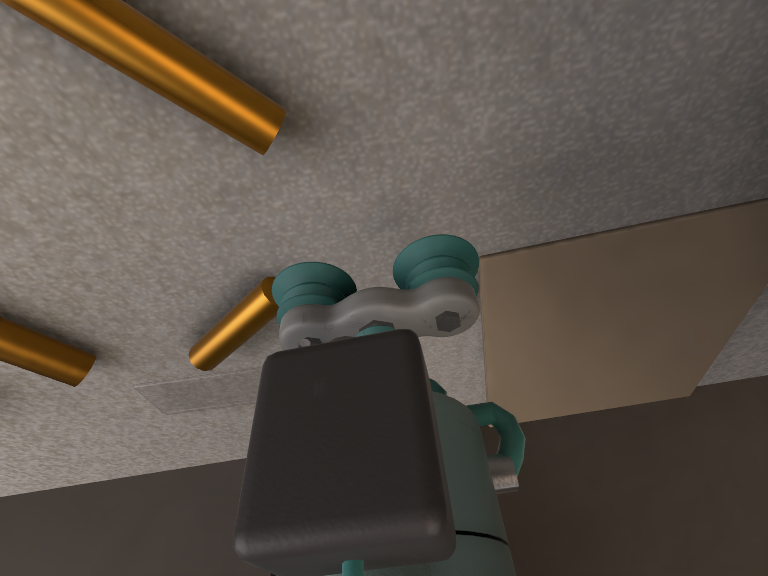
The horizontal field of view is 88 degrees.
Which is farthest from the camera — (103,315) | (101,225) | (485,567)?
(103,315)

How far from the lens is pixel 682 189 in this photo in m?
0.199

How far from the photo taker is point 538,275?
0.762 feet

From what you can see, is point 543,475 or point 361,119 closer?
point 361,119

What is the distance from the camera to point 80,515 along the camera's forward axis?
1.199 metres

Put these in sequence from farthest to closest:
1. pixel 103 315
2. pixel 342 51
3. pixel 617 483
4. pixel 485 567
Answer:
1. pixel 617 483
2. pixel 103 315
3. pixel 342 51
4. pixel 485 567

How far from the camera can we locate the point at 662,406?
1057 millimetres

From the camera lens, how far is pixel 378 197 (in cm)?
19.1

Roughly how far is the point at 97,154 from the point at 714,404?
1352 mm

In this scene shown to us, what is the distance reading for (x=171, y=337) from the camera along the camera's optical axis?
0.837 ft

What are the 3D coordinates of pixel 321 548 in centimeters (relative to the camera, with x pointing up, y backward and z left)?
(-3.6, -5.5, 0.9)

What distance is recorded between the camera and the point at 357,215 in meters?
0.197

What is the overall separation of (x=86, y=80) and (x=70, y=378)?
0.601ft

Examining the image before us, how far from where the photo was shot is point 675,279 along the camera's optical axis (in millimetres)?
243

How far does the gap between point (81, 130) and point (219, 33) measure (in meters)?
0.071

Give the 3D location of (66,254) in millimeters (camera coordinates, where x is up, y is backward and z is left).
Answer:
(17, -203, 161)

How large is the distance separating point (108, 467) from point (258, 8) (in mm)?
434

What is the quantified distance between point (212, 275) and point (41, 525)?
1.538 m

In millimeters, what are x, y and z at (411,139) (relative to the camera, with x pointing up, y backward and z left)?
(64, -171, -12)

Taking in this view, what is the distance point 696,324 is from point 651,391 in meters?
0.094

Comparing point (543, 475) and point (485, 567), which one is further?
point (543, 475)

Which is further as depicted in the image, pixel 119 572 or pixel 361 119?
pixel 119 572

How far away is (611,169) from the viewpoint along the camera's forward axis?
0.188m
